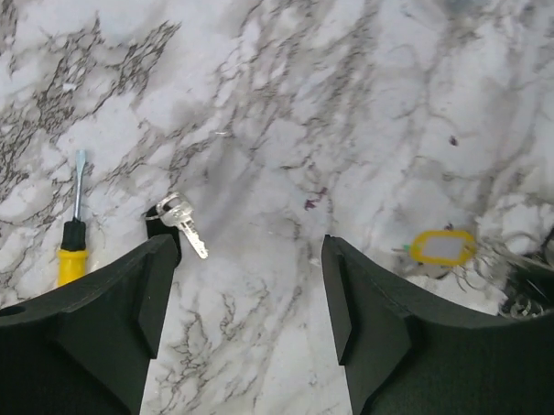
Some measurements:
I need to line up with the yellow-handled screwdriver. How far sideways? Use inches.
4.6in to the left
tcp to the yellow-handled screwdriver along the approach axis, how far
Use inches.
1.6in
